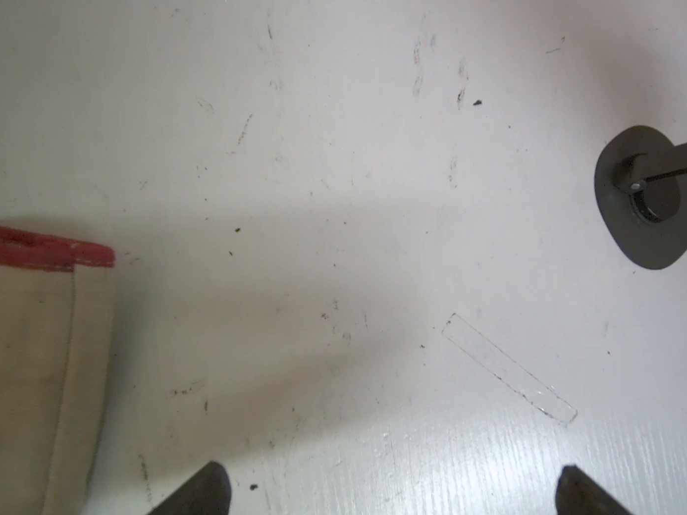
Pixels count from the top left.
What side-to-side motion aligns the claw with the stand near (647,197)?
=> Approximately 155 mm to the right.
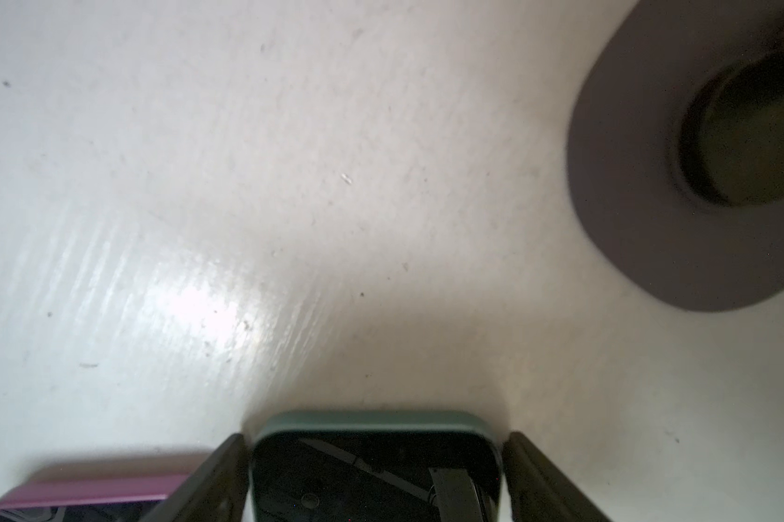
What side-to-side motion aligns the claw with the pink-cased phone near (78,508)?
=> Approximately 84 mm to the left.
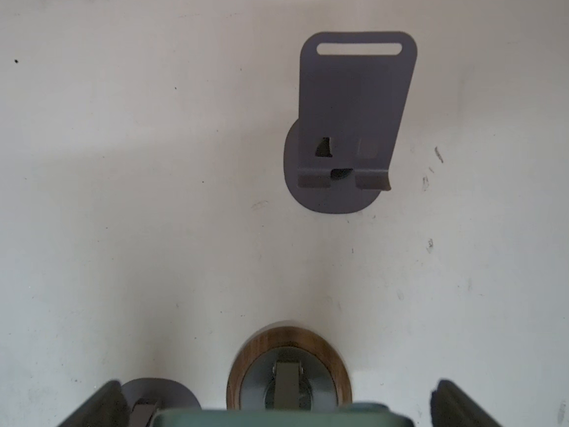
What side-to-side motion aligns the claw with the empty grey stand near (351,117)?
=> Approximately 42 mm to the right.
